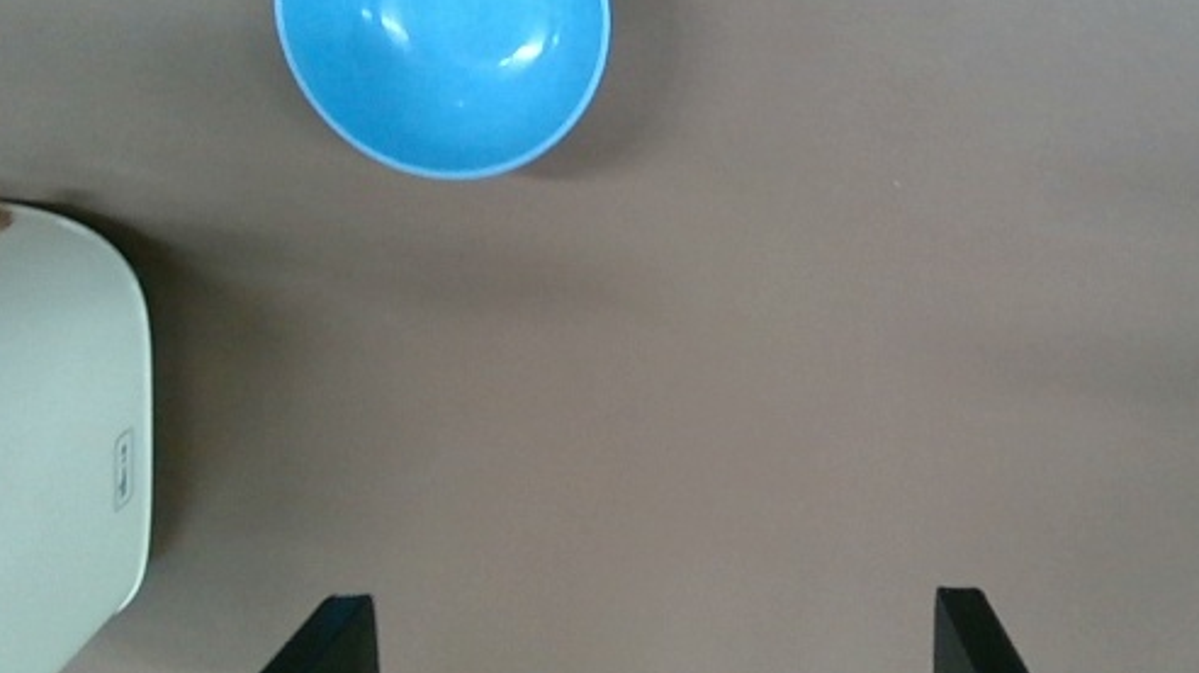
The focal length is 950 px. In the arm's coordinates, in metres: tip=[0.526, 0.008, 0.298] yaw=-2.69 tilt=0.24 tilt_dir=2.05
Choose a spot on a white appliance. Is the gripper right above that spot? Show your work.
White appliance: pixel (23, 462)
Spot straight below the gripper: (693, 179)
Error right in the picture ≈ -0.274 m
Error up in the picture ≈ -0.086 m
Picture right, in the arm's axes = (cos(yaw), sin(yaw)) = (cos(-2.69), sin(-2.69)) = (-0.900, -0.436)
Picture up, in the arm's axes = (-sin(yaw), cos(yaw)) = (0.436, -0.900)
Move = error right * picture right + error up * picture up = -0.274 * (-0.900, -0.436) + (-0.086) * (0.436, -0.900) = (0.209, 0.197) m
Target = tip + move = (0.526, 0.008) + (0.209, 0.197) = (0.735, 0.205) m
Distance to move = sqrt(0.209^2 + 0.197^2) = 0.287 m
Lined up (within 0.02 m)? 0.287 >= 0.02, so no
